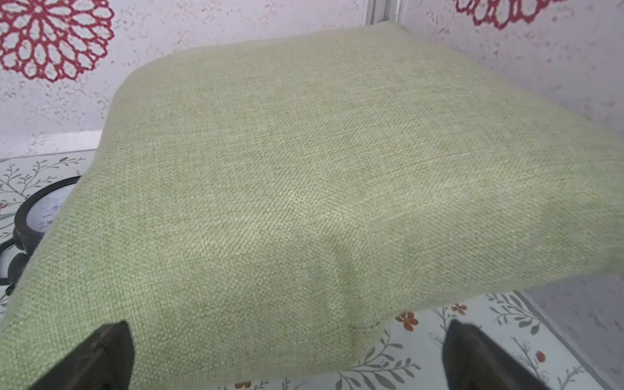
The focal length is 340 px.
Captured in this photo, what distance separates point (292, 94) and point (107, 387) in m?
0.192

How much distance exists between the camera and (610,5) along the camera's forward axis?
0.254 metres

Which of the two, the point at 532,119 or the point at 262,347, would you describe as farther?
the point at 532,119

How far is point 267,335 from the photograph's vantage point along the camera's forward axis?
0.606 feet

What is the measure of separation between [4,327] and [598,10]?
0.415 m

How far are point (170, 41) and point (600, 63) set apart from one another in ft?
1.545

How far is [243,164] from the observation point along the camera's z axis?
0.643 ft

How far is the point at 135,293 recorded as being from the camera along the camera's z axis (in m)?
0.160

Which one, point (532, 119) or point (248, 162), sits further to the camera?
point (532, 119)

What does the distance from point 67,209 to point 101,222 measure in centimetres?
2.5

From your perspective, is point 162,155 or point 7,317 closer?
point 7,317

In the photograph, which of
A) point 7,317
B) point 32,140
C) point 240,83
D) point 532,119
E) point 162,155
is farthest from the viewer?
point 32,140

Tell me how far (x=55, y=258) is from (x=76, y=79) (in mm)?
382

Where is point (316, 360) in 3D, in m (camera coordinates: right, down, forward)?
(0.001, 0.086, 0.204)

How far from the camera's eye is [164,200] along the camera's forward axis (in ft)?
0.580

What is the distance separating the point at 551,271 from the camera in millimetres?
217

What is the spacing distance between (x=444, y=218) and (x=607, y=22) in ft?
0.694

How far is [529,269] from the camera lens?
20.9 cm

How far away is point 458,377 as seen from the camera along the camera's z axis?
0.105 metres

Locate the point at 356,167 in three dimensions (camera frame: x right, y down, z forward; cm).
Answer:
(2.5, -1.6, 20.0)

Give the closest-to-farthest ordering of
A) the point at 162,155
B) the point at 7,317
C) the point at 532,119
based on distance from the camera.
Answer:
the point at 7,317 → the point at 162,155 → the point at 532,119

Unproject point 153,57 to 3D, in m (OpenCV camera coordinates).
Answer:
(-0.227, -0.183, 0.451)

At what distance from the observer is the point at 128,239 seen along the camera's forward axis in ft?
0.548
